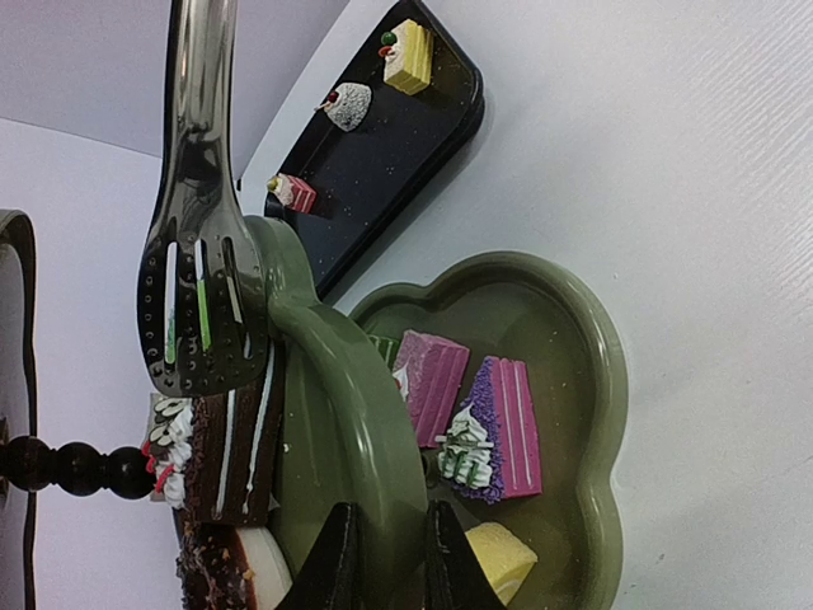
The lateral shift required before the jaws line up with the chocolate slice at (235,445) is 5.0 centimetres left.
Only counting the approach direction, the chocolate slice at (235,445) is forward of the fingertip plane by 3.2 centimetres.
